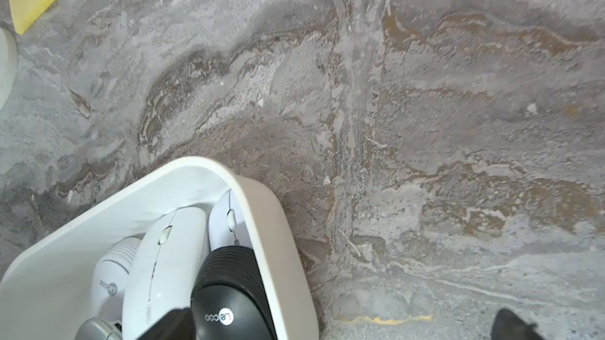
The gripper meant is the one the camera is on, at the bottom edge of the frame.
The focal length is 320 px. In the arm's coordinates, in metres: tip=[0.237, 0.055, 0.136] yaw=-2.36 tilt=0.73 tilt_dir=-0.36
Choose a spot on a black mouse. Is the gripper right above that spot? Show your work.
Black mouse: pixel (229, 305)
Where the gripper would land: (412, 261)
Gap right in the image ≈ -0.096 m
Gap up in the image ≈ -0.020 m
Image right, in the arm's axes = (cos(yaw), sin(yaw)) = (cos(-2.36), sin(-2.36)) = (-0.710, -0.704)
Image up, in the arm's axes = (-sin(yaw), cos(yaw)) = (0.704, -0.710)
Move = gap right × image right + gap up × image up = -0.096 × (-0.710, -0.704) + (-0.020) × (0.704, -0.710) = (0.054, 0.082) m
Target = tip + move = (0.237, 0.055) + (0.054, 0.082) = (0.291, 0.137) m
Length of the move = √(0.054² + 0.082²) = 0.098 m
Lined up (within 0.02 m)? 0.098 ≥ 0.02, so no
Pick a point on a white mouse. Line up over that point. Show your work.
White mouse: pixel (172, 253)
Where the gripper would land: (412, 261)
Gap right in the image ≈ -0.163 m
Gap up in the image ≈ 0.001 m
Image right, in the arm's axes = (cos(yaw), sin(yaw)) = (cos(-2.36), sin(-2.36)) = (-0.710, -0.704)
Image up, in the arm's axes = (-sin(yaw), cos(yaw)) = (0.704, -0.710)
Move = gap right × image right + gap up × image up = -0.163 × (-0.710, -0.704) + 0.001 × (0.704, -0.710) = (0.116, 0.114) m
Target = tip + move = (0.237, 0.055) + (0.116, 0.114) = (0.353, 0.169) m
Length of the move = √(0.116² + 0.114²) = 0.163 m
Lined up before moving (within 0.02 m)? 0.163 ≥ 0.02, so no
